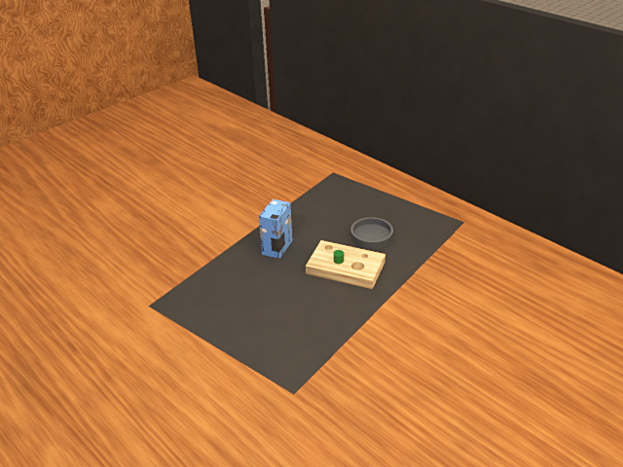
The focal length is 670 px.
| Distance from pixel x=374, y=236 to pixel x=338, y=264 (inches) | 4 inches |
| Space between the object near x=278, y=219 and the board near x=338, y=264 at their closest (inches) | 2 inches |
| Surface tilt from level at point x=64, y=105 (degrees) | 90° |
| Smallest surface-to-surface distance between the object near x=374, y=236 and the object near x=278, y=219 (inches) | 3 inches |
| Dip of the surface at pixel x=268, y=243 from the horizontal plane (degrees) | 90° |
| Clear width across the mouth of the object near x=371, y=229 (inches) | 2 inches |
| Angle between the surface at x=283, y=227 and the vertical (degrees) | 0° |
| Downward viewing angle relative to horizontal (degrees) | 37° |
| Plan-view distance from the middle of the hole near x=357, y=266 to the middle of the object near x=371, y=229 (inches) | 4 inches |
